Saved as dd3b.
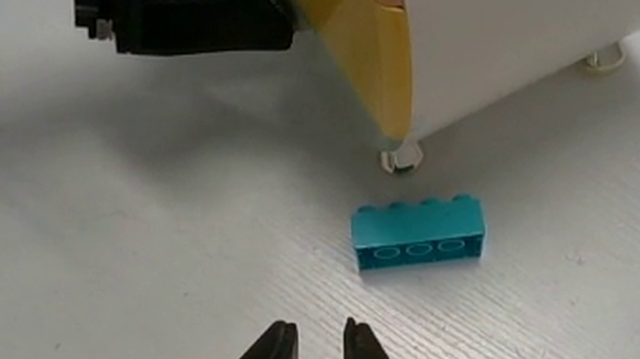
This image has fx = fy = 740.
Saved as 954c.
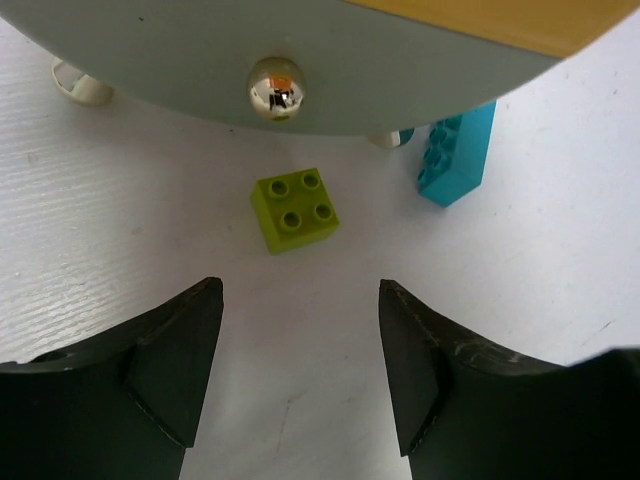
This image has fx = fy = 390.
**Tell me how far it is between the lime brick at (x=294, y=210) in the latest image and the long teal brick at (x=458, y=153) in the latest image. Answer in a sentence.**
Between the lime brick at (x=294, y=210) in the latest image and the long teal brick at (x=458, y=153) in the latest image, the distance is 0.096 m.

